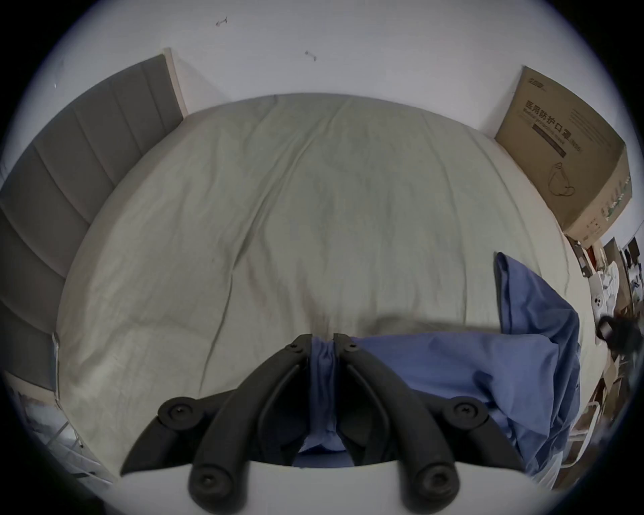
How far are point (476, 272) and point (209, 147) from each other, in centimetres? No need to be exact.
55 centimetres

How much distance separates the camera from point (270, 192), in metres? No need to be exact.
0.25 metres

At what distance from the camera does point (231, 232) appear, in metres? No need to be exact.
0.22 metres

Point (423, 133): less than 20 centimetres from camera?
no

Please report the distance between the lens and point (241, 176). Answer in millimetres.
271 millimetres

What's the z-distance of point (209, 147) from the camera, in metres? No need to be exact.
0.33 metres

